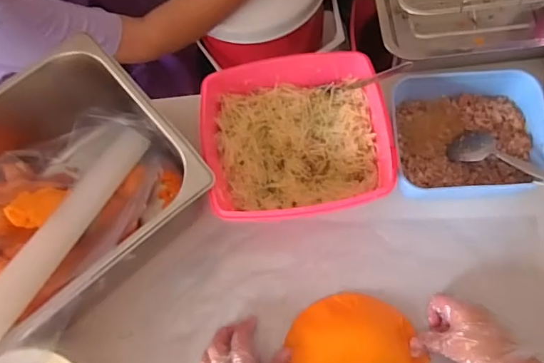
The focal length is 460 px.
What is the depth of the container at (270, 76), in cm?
58.0
